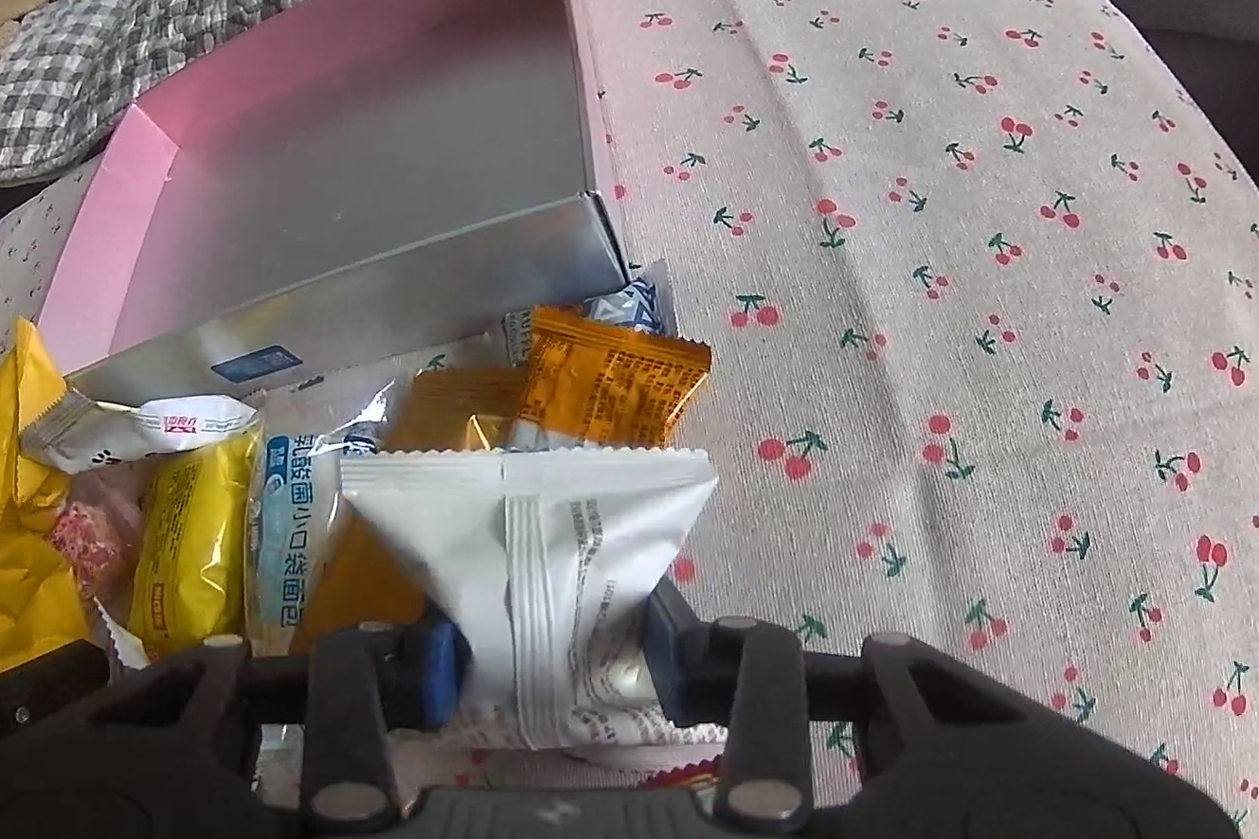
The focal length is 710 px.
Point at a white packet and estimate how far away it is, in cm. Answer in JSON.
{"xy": [542, 551], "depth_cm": 11.2}
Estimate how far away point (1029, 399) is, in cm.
16.0
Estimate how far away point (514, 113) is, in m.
0.258
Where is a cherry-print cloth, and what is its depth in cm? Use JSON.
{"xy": [1005, 410], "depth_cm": 16.1}
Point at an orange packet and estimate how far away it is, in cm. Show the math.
Location: (600, 384)
Edge pixels: (528, 377), (684, 407)
Span in pixels = sqrt((684 - 528)^2 + (407 - 377)^2) = 159 px
True span: about 4.2 cm
Depth = focal length * true span / span in pixels = 710 * 4.2 / 159 = 18.8 cm
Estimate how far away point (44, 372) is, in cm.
20.5
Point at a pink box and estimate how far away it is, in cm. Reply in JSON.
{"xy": [373, 175], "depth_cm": 26.9}
